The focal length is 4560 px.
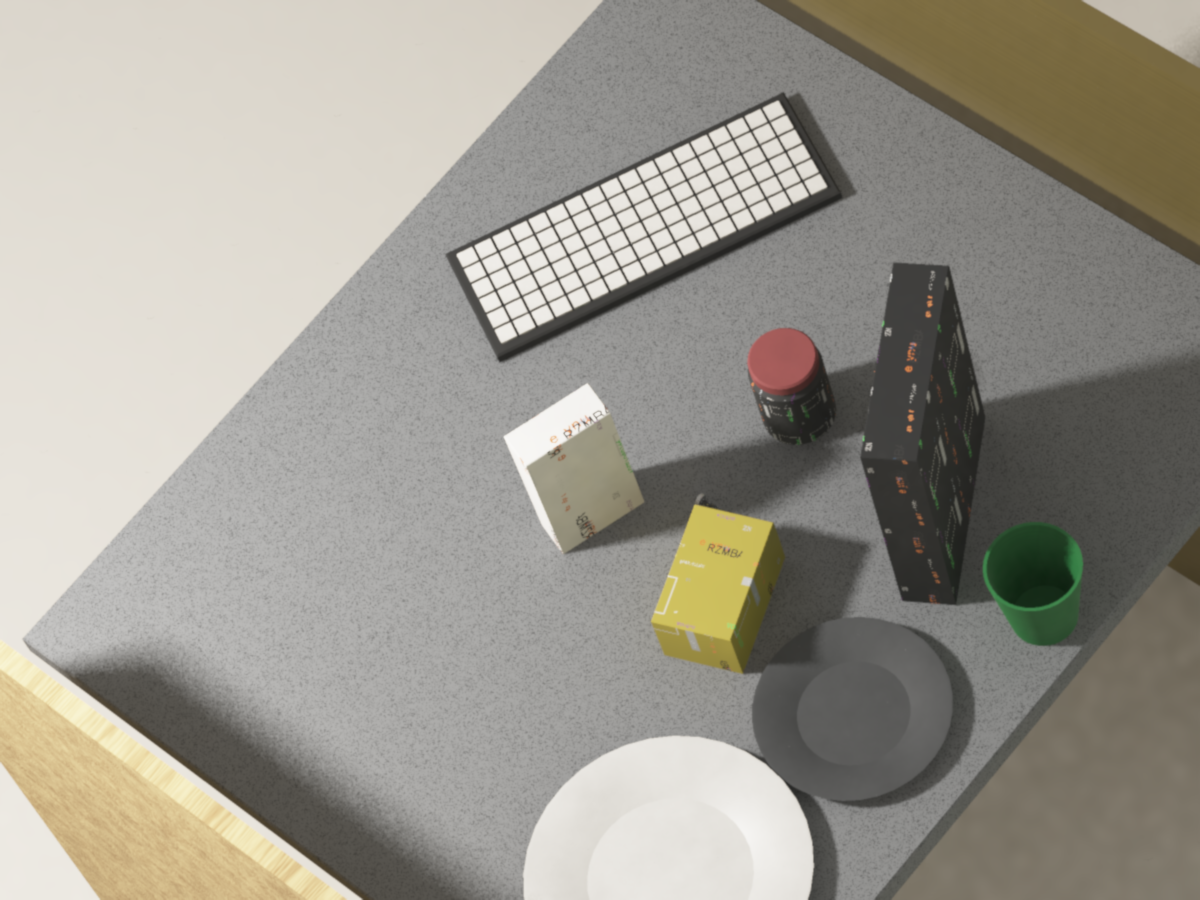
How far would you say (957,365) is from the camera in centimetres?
398.3

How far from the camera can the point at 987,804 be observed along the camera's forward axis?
485.2 cm

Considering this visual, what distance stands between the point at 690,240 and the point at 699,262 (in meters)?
0.023

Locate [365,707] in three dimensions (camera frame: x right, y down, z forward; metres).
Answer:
(-0.212, 0.233, 4.123)

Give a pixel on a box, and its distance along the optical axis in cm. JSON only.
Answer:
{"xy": [718, 589], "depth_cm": 403.4}

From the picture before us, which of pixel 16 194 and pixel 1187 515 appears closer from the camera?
pixel 1187 515

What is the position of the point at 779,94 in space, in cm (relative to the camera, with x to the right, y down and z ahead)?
(17.1, -33.9, 433.9)

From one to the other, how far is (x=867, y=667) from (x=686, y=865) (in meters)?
0.242

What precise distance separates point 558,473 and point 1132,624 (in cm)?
107.6

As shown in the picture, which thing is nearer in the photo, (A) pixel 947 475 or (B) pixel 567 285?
(A) pixel 947 475

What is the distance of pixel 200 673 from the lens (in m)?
4.173

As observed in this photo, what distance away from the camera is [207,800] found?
12.402 ft

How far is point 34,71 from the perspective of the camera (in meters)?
5.553

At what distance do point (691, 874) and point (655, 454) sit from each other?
0.425m

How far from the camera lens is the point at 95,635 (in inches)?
165.85

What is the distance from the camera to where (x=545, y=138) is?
438.2 centimetres

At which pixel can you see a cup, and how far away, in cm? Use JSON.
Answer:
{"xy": [1036, 581], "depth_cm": 404.4}

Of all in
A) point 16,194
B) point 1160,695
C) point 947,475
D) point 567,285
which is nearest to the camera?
point 947,475

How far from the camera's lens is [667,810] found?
4013 mm
